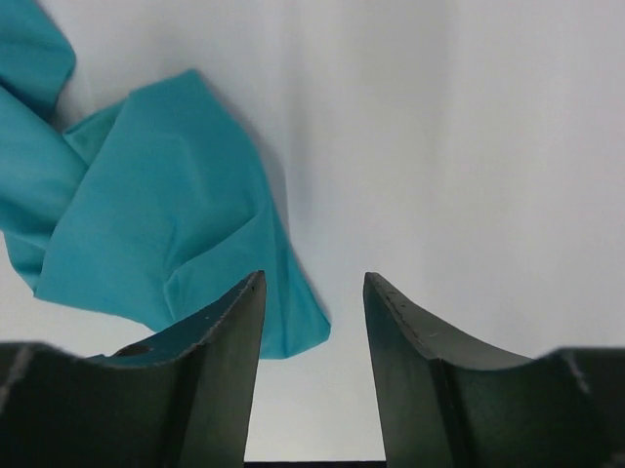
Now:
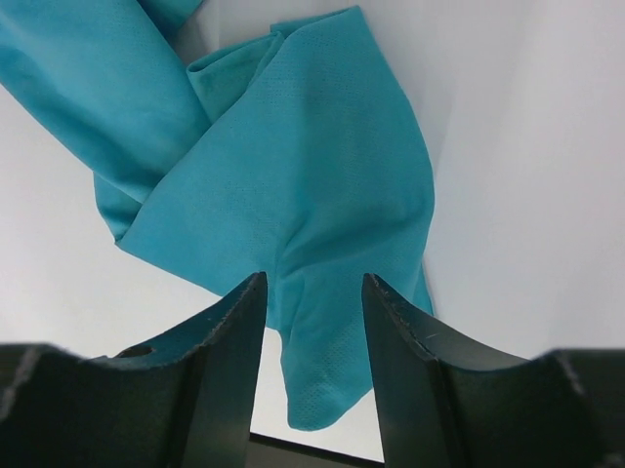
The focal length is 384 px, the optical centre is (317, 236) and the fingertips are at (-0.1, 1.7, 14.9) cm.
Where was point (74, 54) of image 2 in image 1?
out of view
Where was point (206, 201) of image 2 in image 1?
[96, 235]
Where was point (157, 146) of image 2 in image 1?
[52, 201]
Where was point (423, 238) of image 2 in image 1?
[269, 225]
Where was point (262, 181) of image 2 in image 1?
[136, 209]
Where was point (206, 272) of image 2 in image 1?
[112, 299]
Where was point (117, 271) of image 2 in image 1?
[41, 323]
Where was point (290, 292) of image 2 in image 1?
[174, 293]
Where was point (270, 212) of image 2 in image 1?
[149, 233]
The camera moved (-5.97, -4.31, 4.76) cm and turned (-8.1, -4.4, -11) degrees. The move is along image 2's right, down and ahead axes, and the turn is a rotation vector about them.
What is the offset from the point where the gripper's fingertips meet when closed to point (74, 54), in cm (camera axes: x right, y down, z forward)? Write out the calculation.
Match in image 1: out of view, so can't triangulate
Depth: about 18.7 cm
Right of the camera: about -12.0 cm
Down from the camera: about -9.1 cm
From the fingertips = (right, down, depth) - fingertips = (-12.0, -9.1, 18.7) - (-0.1, 1.7, 14.9) = (-11.9, -10.8, 3.8) cm
Between the fingers? no
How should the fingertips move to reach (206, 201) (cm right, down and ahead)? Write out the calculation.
Match in image 1: (96, 235)
Lens distortion: small
Without the rotation = (96, 235) rotated by (8.1, 4.4, 11) degrees = (139, 143)
Parallax in x = 139 - 206 = -67 px
Pixels from centre = 139 - 317 = -178 px
Depth = (focal length * move right - pixels from centre * move ahead) / parallax = (384 * (-5.97) - (-178) * 4.76) / (-67) = (-2292.48 - (-847.28)) / (-67) = -1445.2 / (-67) = 21.6 cm
Right of the camera = (x - centre x) * depth / focal length = (206 - 317) * 21.6 / 384 = -6.2 cm
Down from the camera = (y - centre y) * depth / focal length = (201 - 236) * 21.6 / 384 = -2.0 cm
From the fingertips = (right, down, depth) - fingertips = (-6.2, -2.0, 21.6) - (-0.1, 1.7, 14.9) = (-6.1, -3.7, 6.7) cm
Between the fingers? no
